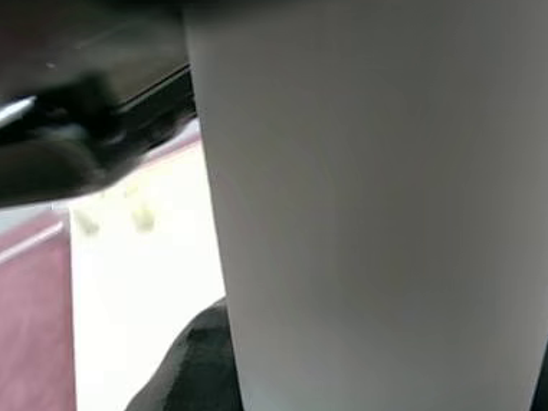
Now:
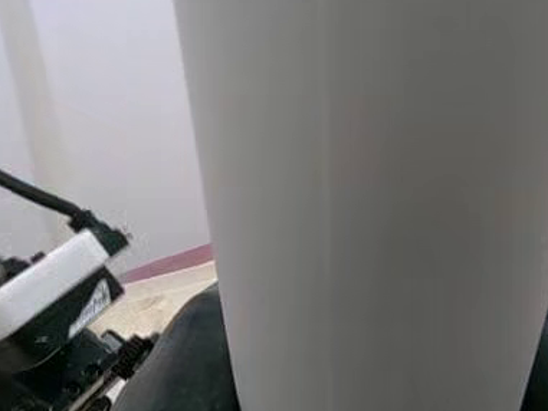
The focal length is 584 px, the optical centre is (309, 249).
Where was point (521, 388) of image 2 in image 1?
on the gripper
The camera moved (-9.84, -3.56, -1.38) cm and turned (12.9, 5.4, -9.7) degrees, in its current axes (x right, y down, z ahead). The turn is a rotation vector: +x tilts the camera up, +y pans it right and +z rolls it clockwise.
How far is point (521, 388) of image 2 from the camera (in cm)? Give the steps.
Match in image 1: it moves with the camera, so can't triangulate
Depth: about 6.2 cm
